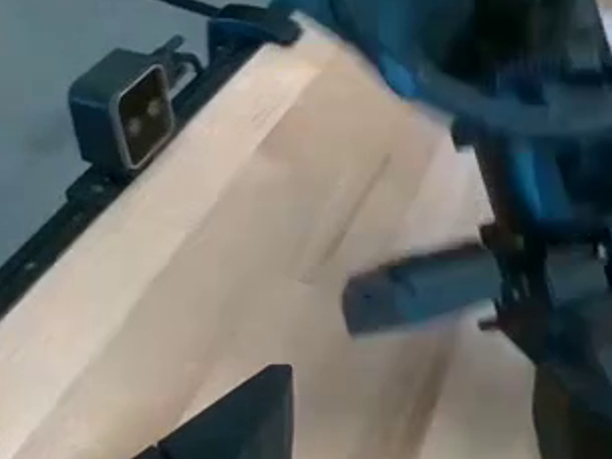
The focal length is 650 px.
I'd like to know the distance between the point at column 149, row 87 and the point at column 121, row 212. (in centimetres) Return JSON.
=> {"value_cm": 6.4}
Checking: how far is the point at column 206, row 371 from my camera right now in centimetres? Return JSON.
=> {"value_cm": 27.2}
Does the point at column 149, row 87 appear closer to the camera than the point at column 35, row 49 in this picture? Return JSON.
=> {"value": true}
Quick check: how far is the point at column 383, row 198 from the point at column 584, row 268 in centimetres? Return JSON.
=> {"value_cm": 16.1}
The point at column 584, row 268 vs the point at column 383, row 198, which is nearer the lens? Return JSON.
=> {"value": "point at column 584, row 268"}
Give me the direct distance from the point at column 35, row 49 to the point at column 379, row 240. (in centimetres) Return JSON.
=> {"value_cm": 180.9}
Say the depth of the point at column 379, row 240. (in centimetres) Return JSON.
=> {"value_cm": 33.3}
